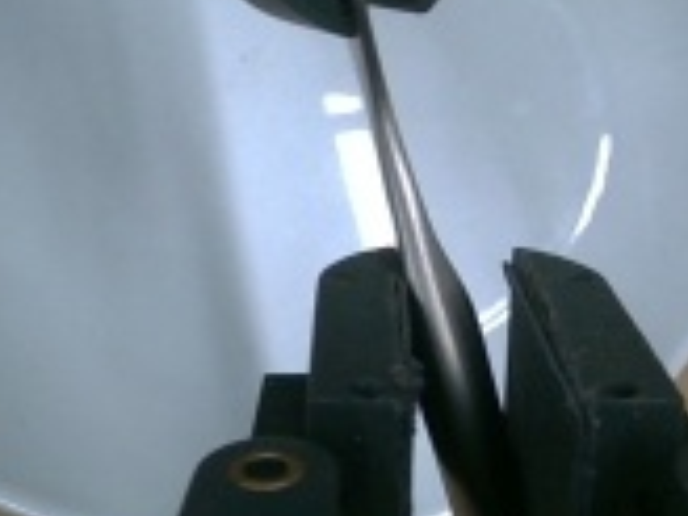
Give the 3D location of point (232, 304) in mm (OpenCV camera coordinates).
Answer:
(-21, 9, 178)

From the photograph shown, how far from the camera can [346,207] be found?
19.0cm

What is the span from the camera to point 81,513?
137 mm

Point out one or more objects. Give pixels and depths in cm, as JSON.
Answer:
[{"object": "thin metal utensil", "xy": [413, 258], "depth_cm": 9.5}]

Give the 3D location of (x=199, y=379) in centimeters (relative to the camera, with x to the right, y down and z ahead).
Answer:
(-2.6, 2.2, 16.9)

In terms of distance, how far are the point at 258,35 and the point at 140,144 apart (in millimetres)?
39

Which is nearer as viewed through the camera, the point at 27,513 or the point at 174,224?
the point at 27,513

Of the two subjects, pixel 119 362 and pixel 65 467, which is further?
pixel 119 362

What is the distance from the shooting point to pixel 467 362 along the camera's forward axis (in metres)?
0.089

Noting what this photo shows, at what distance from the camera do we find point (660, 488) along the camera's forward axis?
7.0 centimetres

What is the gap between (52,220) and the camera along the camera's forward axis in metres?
0.183

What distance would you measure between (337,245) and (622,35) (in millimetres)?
83

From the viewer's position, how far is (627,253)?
0.577ft

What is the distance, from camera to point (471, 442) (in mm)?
87

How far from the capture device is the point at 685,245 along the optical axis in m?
0.171

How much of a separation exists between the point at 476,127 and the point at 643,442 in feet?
0.450

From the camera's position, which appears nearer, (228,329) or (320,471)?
(320,471)

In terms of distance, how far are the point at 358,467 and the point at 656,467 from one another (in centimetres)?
2.3
